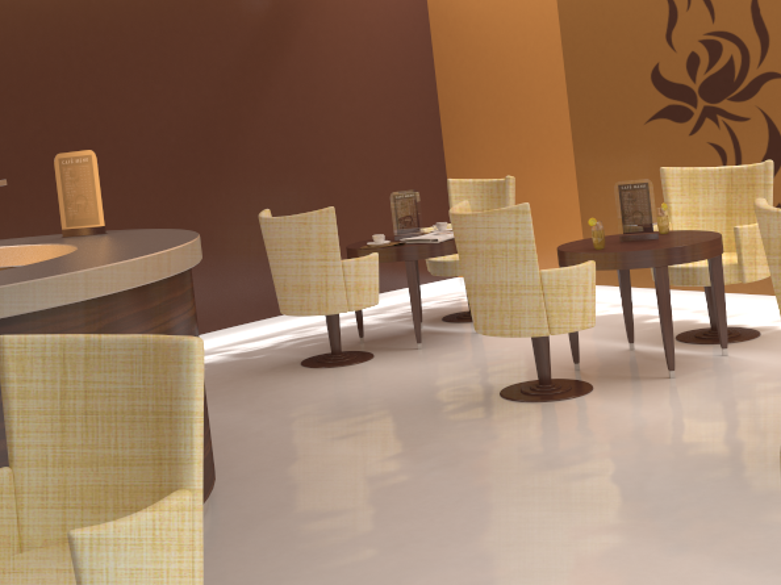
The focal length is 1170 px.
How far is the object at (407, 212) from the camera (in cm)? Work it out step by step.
Edge pixels: (403, 190), (408, 235)
True span ≈ 31.6 cm
Span in the image = √((408 − 403)² + (235 − 190)²) = 45 px
Distance = focal length × true span / span in the image = 1170 × 31.6 / 45 = 821.6 cm
